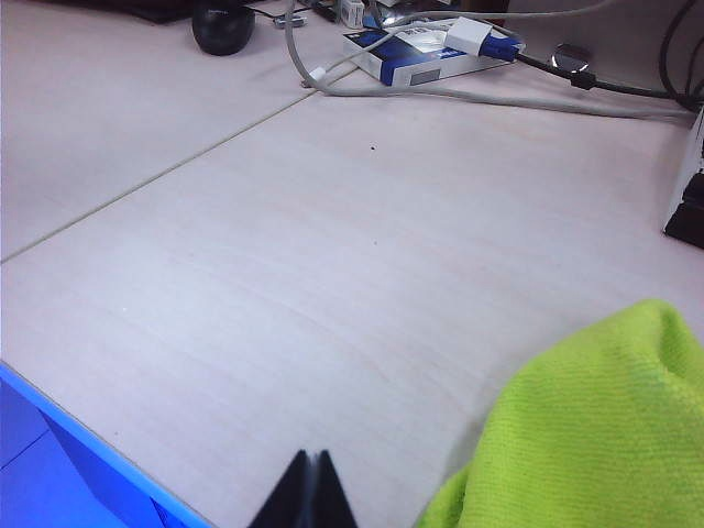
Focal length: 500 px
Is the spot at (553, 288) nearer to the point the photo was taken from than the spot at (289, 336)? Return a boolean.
false
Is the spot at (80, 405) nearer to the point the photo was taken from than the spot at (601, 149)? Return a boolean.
true
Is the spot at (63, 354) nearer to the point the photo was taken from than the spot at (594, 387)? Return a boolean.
false
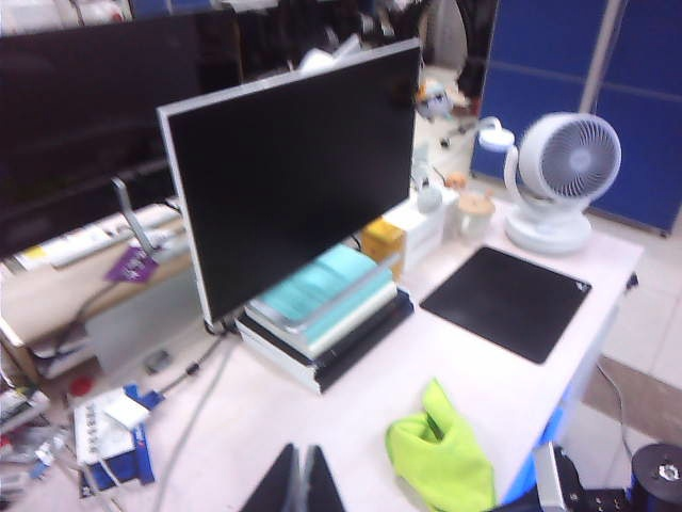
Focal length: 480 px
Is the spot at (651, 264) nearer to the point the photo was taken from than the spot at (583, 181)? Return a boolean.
false
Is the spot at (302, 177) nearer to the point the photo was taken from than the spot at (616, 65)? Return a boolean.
true
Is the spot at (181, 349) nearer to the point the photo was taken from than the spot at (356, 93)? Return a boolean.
false
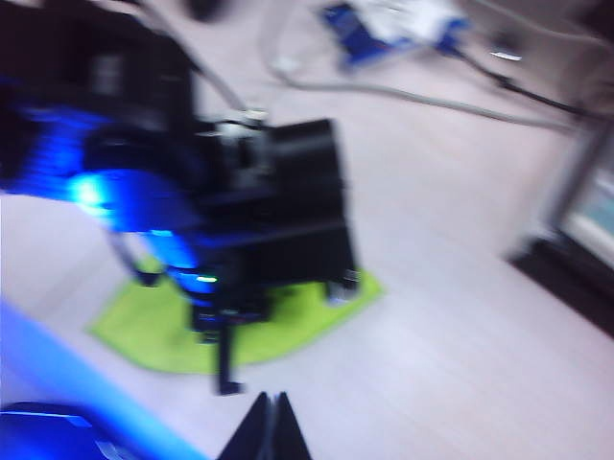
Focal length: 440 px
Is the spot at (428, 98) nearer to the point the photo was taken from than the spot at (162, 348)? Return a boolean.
false
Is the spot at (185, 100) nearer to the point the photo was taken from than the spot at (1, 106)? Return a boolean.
false
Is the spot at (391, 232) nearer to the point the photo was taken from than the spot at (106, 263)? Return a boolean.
false
